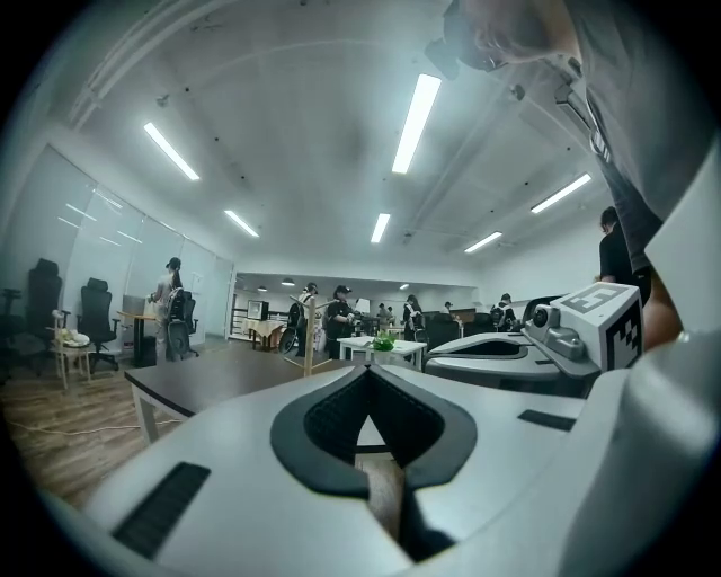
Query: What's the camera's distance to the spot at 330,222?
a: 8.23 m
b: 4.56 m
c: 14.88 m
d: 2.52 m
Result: b
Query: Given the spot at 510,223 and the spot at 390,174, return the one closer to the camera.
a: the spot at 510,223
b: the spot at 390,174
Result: b
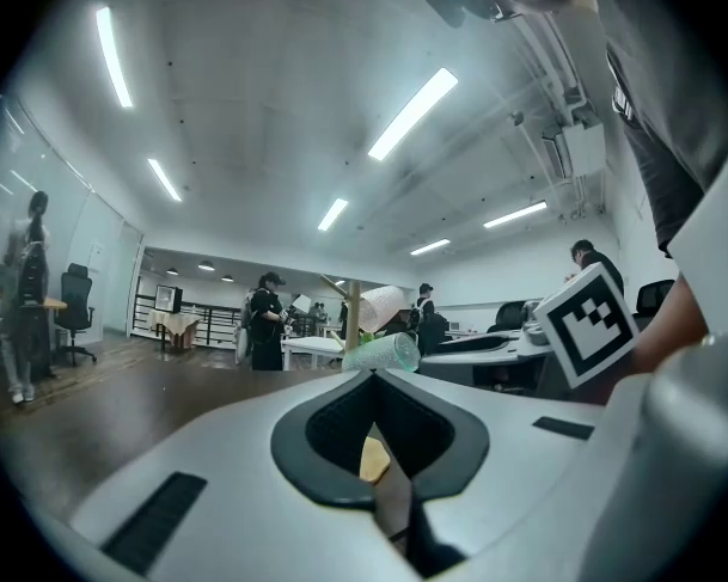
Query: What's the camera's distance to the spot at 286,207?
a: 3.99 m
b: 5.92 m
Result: a
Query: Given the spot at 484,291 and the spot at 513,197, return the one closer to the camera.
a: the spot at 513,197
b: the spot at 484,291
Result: a
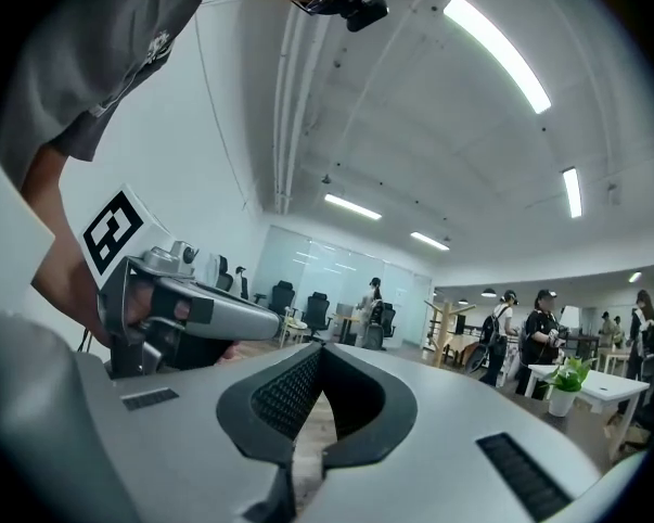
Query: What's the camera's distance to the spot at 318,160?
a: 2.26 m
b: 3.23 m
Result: b
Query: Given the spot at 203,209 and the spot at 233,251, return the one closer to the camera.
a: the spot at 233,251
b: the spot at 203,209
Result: b
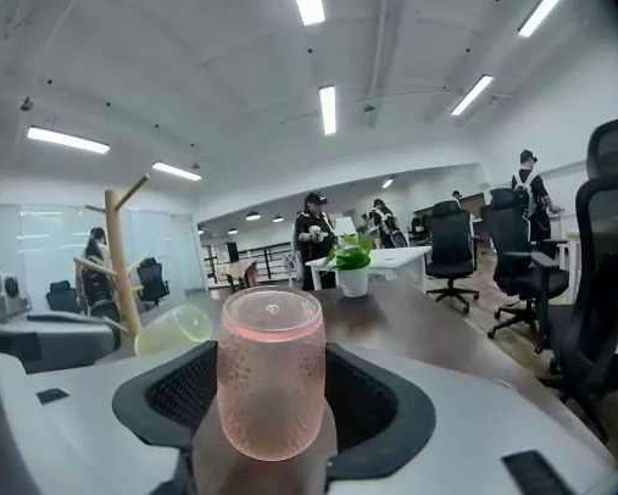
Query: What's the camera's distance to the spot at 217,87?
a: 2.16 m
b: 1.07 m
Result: a
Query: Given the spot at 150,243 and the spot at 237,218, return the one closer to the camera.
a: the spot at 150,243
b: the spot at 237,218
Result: a
